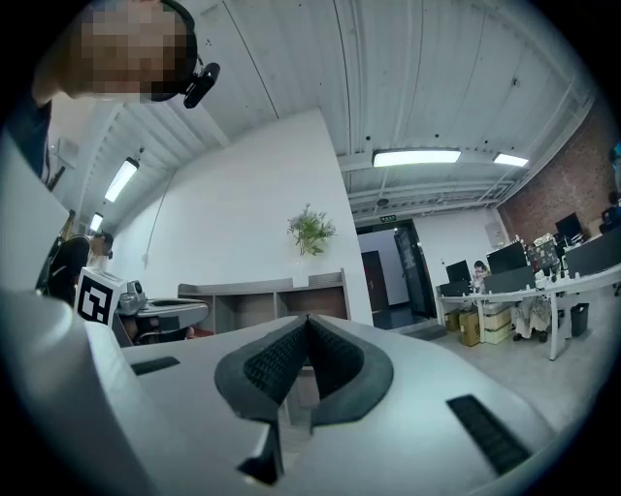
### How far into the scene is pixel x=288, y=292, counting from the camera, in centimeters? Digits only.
56.4

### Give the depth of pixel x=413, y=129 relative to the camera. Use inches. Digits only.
52.7

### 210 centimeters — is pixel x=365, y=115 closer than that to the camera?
yep

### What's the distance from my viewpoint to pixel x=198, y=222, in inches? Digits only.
37.8

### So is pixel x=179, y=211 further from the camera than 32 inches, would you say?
yep

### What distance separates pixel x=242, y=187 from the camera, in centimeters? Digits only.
95.7

